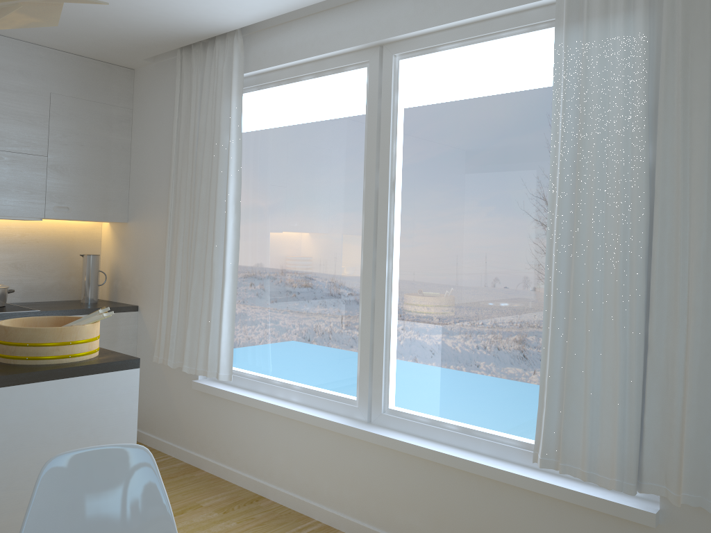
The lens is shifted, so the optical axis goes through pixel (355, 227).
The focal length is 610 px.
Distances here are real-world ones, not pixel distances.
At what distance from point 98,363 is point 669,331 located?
6.81ft

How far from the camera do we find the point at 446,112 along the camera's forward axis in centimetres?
290

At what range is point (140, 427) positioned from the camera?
4.34 m

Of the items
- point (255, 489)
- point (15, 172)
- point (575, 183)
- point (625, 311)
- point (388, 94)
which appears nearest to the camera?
point (625, 311)

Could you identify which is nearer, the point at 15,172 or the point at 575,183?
the point at 575,183

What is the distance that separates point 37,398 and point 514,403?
186 cm

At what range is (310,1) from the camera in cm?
321

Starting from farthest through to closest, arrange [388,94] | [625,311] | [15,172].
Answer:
1. [15,172]
2. [388,94]
3. [625,311]

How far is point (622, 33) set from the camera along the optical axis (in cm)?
222

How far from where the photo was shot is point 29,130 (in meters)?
4.05

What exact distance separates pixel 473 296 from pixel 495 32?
1181 millimetres

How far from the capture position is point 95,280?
4.54 meters

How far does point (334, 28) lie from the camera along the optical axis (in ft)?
10.8

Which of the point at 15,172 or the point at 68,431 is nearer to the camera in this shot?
the point at 68,431

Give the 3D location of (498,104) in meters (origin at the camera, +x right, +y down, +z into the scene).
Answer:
(0.63, -0.55, 2.73)

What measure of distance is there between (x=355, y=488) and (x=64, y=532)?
70.8 inches

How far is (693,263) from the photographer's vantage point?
204 cm

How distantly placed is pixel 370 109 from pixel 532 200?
101 cm

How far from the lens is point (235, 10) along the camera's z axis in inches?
133

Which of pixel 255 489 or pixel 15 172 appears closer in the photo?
pixel 255 489

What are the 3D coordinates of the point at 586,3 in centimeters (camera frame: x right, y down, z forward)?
(87, -85, 232)

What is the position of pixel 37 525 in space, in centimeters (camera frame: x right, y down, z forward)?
(-75, 70, 145)

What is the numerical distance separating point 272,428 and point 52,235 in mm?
2343
